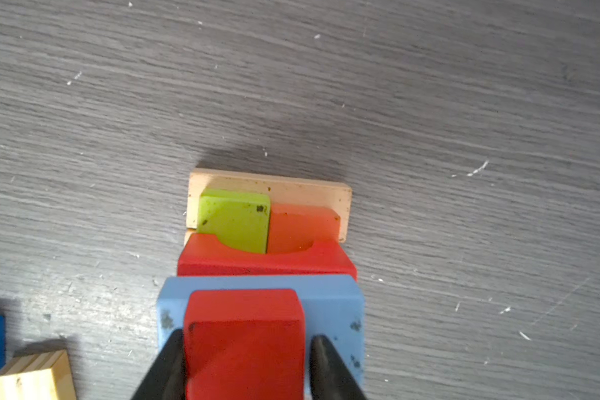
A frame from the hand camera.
Interpolating halfway from the tan cube at <34, 392> toward the red arch, is the new point to the left or right of where you started?
right
Would it be false to say the red cube at <244, 365> is to the right of the tan cube at <34, 392> from the camera's view?
no
